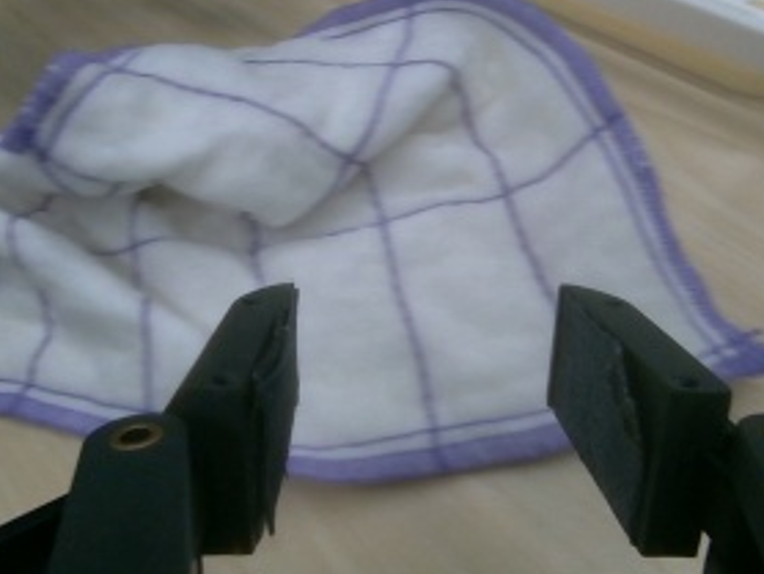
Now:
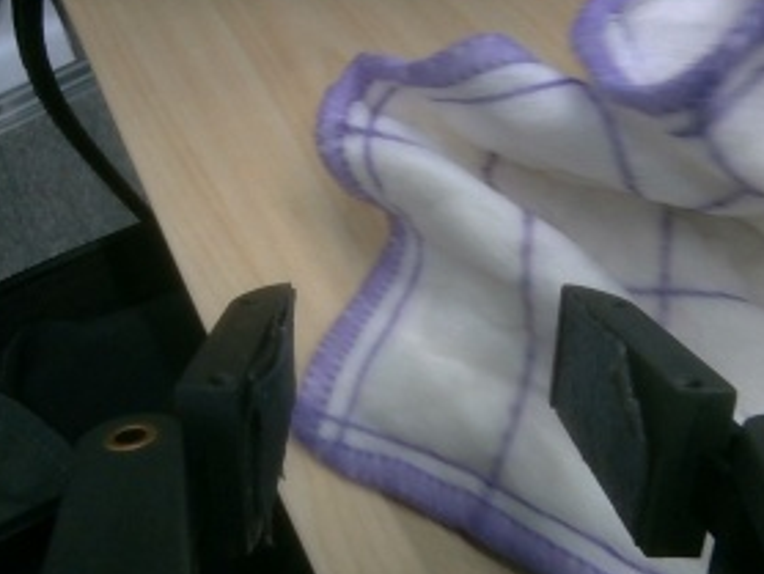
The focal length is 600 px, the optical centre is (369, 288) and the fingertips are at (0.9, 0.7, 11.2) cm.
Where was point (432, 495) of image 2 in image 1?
out of view
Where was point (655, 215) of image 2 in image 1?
[128, 202]
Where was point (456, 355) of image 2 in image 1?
[11, 317]
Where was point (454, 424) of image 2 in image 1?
[5, 357]
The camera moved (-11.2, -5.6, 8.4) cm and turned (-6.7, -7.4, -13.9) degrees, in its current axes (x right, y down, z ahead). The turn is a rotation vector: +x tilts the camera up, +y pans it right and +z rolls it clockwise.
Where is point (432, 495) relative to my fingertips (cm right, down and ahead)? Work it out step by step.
In image 1: out of view, so can't triangulate
Depth by eye ~ 12.1 cm
Right of the camera = (x - centre x) * depth / focal length = (432 - 369) * 12.1 / 600 = 1.3 cm
Down from the camera = (y - centre y) * depth / focal length = (495 - 288) * 12.1 / 600 = 4.2 cm
Offset = (right, down, depth) - fingertips = (1.3, 4.2, 12.1) - (0.9, 0.7, 11.2) = (0.4, 3.5, 0.9) cm
Is that point where the fingertips would close? no
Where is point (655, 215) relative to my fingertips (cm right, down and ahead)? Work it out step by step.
In image 1: (128, 202)
Lens distortion: small
Without the rotation = (128, 202) rotated by (6.7, 7.4, 13.9) degrees = (243, 88)
Shift in x = 243 - 655 = -412 px
Pixels from centre = 243 - 369 = -126 px
Depth = (focal length * move right - pixels from centre * move ahead) / shift = (600 * (-11.2) - (-126) * 8.4) / (-412) = (-6720 - (-1058.4)) / (-412) = -5661.6 / (-412) = 13.7 cm
Right of the camera = (x - centre x) * depth / focal length = (655 - 369) * 13.7 / 600 = 6.5 cm
Down from the camera = (y - centre y) * depth / focal length = (215 - 288) * 13.7 / 600 = -1.7 cm
Offset = (right, down, depth) - fingertips = (6.5, -1.7, 13.7) - (0.9, 0.7, 11.2) = (5.6, -2.4, 2.5) cm
Is that point where the fingertips would close? no
